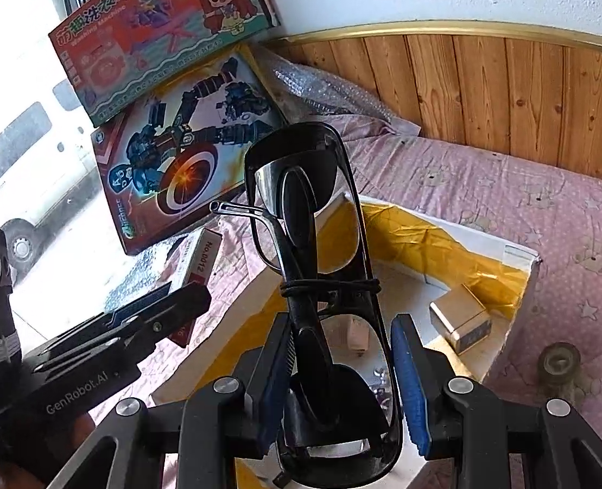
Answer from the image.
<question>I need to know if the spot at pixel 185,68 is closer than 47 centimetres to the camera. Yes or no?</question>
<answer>no</answer>
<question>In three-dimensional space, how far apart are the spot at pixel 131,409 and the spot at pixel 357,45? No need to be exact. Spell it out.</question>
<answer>sixty-seven centimetres</answer>
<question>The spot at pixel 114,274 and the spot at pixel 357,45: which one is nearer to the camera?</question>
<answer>the spot at pixel 357,45</answer>
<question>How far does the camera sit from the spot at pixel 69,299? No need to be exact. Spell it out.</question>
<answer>sixty-nine centimetres</answer>
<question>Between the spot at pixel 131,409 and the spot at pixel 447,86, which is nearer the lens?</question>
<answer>the spot at pixel 131,409</answer>
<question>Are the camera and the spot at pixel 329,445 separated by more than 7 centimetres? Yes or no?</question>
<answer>yes</answer>
